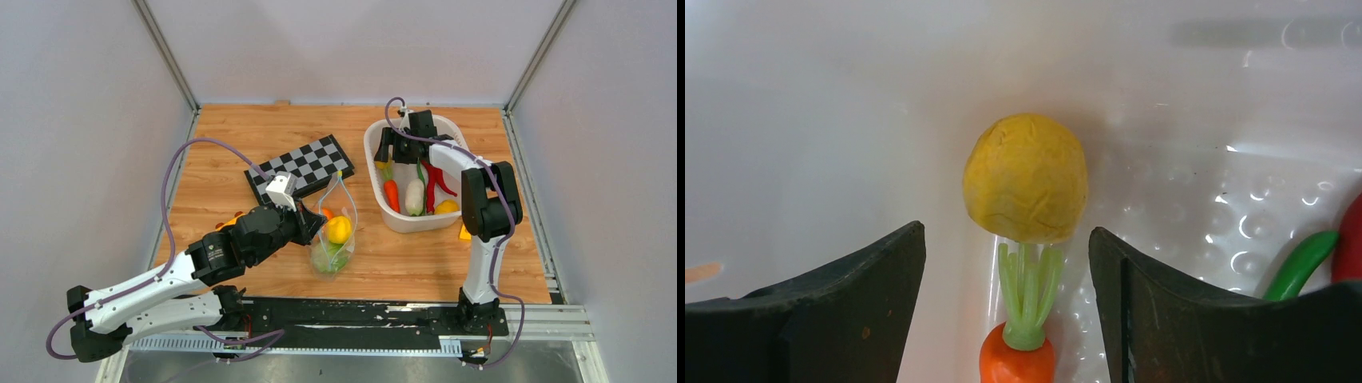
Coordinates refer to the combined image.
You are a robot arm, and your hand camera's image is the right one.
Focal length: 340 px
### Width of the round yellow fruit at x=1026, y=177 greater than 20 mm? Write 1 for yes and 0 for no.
1

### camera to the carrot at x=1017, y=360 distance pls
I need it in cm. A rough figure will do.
17 cm

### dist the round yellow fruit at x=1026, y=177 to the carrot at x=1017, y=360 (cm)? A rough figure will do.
10 cm

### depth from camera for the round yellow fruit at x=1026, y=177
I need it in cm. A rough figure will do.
13 cm

